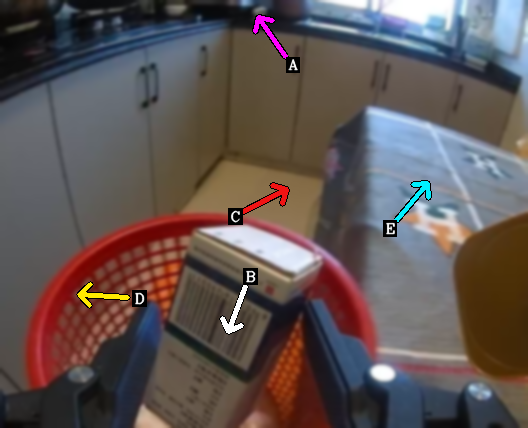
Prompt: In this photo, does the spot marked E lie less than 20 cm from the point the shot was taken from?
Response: nope

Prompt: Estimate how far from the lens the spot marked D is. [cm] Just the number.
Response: 21.5

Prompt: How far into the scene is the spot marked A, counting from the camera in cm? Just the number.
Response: 173.3

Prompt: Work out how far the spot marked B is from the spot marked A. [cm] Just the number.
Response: 201.4

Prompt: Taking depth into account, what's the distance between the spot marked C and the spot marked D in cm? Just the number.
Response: 152.4

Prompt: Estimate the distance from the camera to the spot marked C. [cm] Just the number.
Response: 170.7

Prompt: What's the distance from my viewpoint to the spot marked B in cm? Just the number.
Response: 9.6

